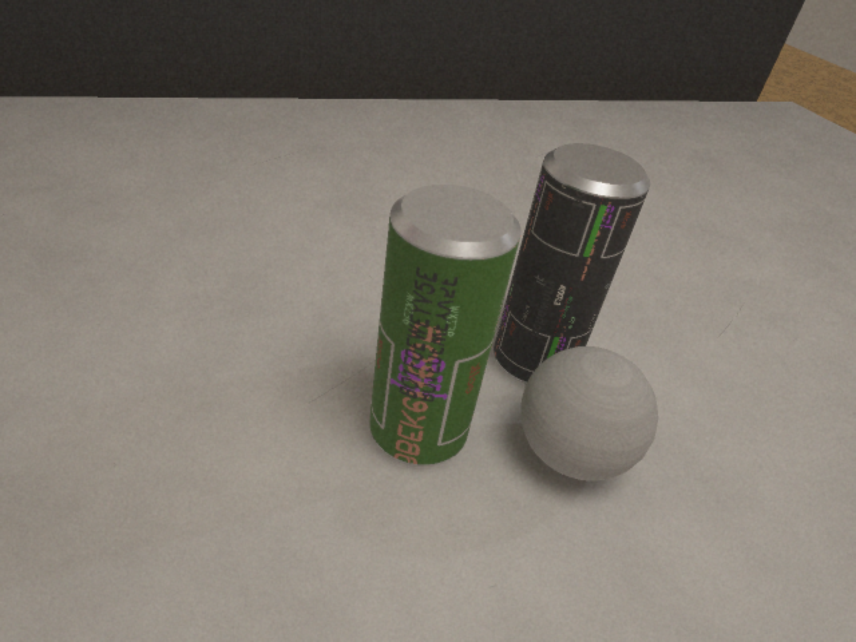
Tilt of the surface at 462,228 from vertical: 90 deg
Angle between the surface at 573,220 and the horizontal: 90 deg
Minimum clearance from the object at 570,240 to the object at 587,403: 0.013 m
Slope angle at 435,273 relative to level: 90 deg
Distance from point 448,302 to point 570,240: 0.091 m
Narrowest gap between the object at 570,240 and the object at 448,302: 0.043 m
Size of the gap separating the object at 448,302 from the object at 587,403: 0.023 m
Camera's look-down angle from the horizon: 39 deg
